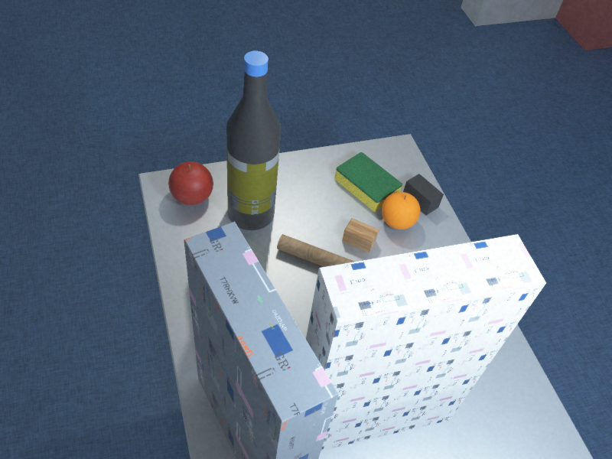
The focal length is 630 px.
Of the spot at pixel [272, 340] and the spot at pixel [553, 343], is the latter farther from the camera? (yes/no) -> Yes
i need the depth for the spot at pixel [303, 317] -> 905 mm
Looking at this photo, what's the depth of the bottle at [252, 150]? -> 857 mm
